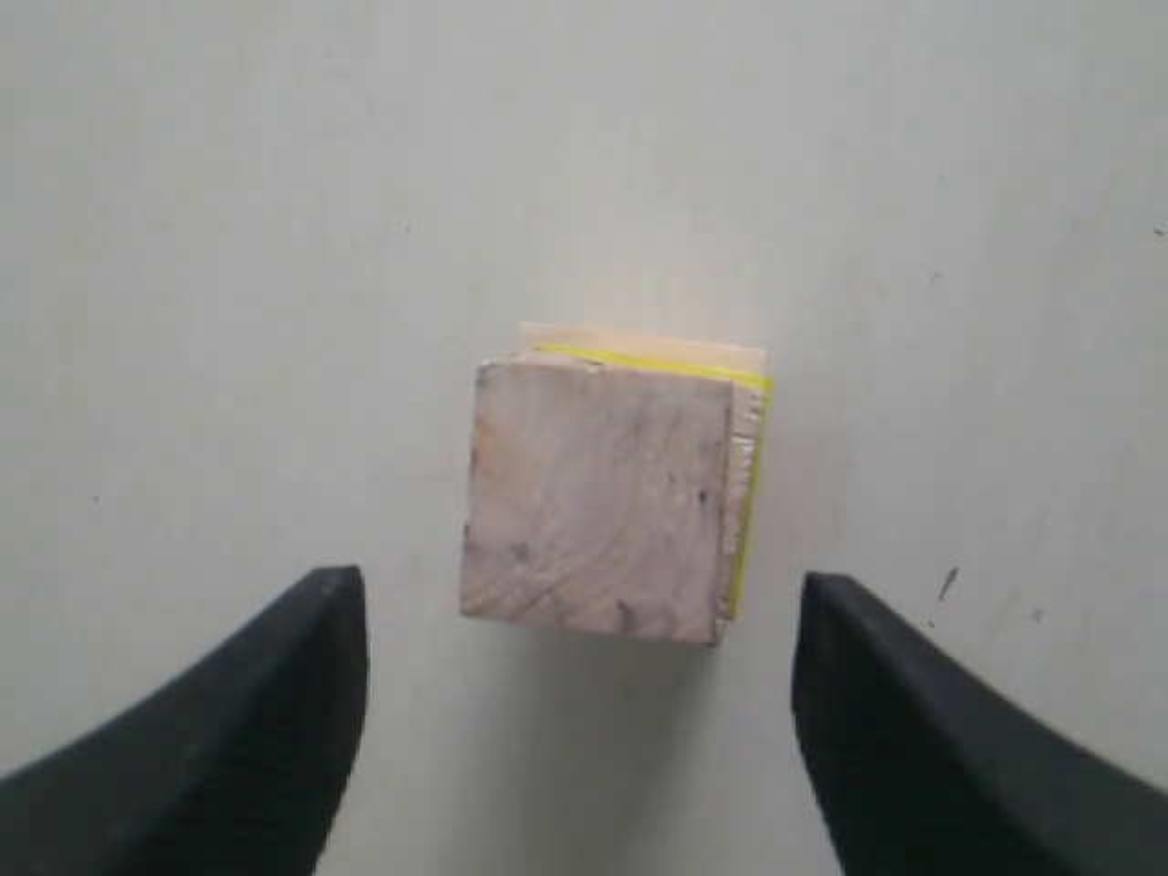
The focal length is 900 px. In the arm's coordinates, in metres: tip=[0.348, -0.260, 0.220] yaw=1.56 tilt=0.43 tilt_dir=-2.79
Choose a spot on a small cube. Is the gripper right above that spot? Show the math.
Small cube: at (597, 460)
Where the gripper would land: (605, 617)
Offset right in the picture: about -0.001 m
Offset up in the picture: about 0.023 m
Picture right, in the arm's axes = (cos(yaw), sin(yaw)) = (cos(1.56), sin(1.56)) = (0.011, 1.000)
Picture up, in the arm's axes = (-sin(yaw), cos(yaw)) = (-1.000, 0.011)
Move = offset right * picture right + offset up * picture up = -0.001 * (0.011, 1.000) + 0.023 * (-1.000, 0.011) = (-0.023, -0.001) m
Target = tip + move = (0.348, -0.260) + (-0.023, -0.001) = (0.325, -0.261) m
Length of the move = sqrt((-0.023)^2 + (-0.001)^2) = 0.023 m
Lined up (within 0.02 m)? 0.023 >= 0.02, so no
